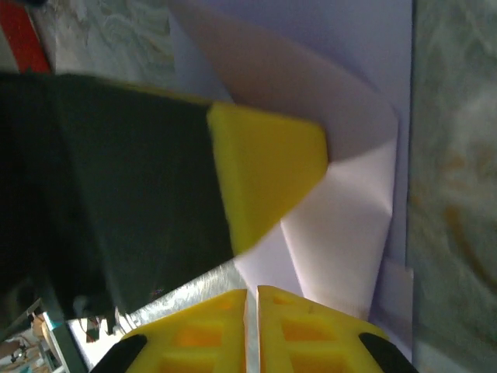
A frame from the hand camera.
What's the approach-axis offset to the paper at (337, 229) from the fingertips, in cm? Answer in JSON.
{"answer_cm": 1.1}
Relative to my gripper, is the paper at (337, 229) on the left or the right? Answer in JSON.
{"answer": "right"}
